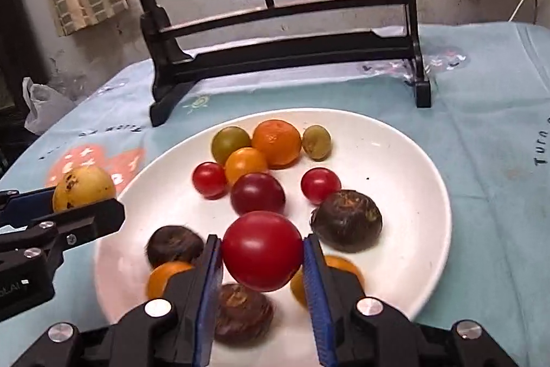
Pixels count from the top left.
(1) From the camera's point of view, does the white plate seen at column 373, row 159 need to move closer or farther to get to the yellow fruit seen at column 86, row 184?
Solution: Closer
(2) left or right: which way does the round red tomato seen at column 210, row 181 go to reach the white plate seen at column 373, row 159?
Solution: Right
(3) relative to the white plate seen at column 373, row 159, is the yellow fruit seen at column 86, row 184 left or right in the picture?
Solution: Left
